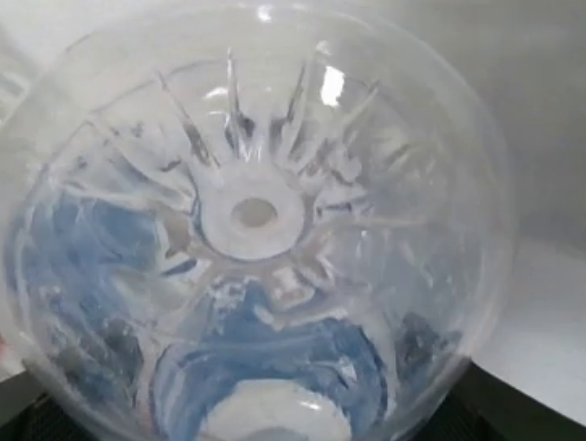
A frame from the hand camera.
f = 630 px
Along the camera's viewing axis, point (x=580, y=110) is 13cm out.
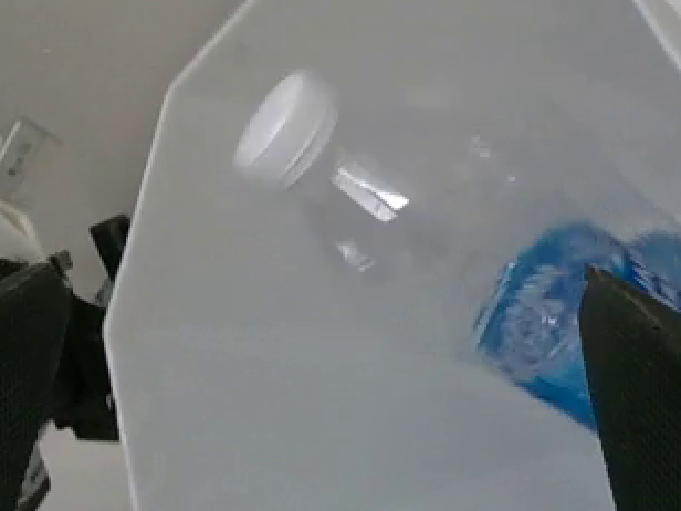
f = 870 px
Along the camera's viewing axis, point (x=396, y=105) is 32cm out.
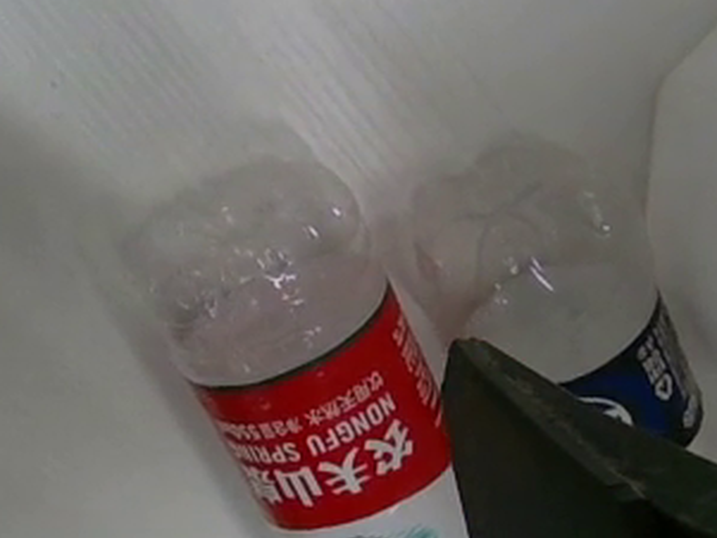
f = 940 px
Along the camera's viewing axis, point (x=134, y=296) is 28cm out.
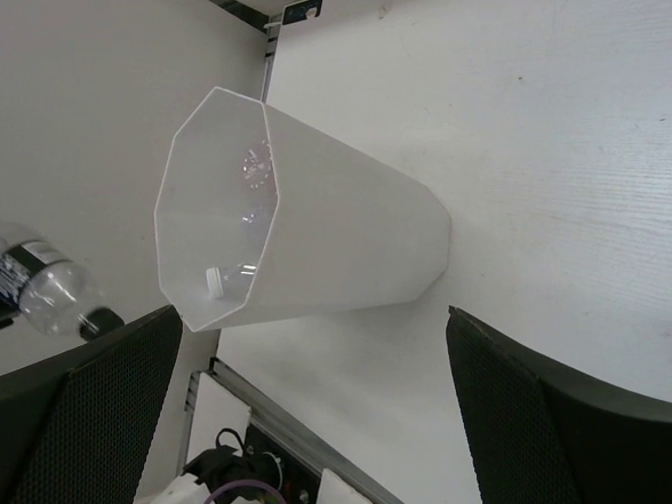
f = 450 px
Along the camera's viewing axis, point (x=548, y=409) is 8cm out.
